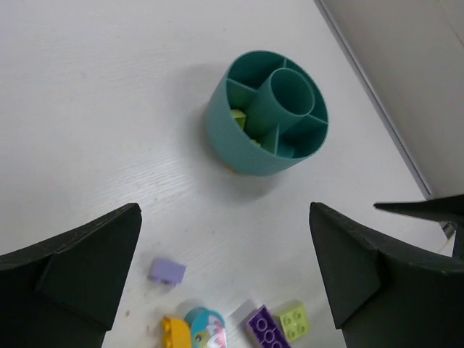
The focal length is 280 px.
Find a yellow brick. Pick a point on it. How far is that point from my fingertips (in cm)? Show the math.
Where the fingertips would meet: pixel (222, 209), depth: about 14.9 cm
Yellow brick: pixel (172, 330), depth: about 28.1 cm
Ahead = object depth - fingertip depth = 28.1 - 14.9 = 13.2 cm
Right of the fingertips: about -5.6 cm
Down from the fingertips: about 13.6 cm
Total distance = sqrt(ahead^2 + right^2 + down^2) = sqrt(13.2^2 + (-5.6)^2 + 13.6^2) = 19.8 cm
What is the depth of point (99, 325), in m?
0.107
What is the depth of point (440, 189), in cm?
61.4
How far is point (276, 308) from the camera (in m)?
0.367
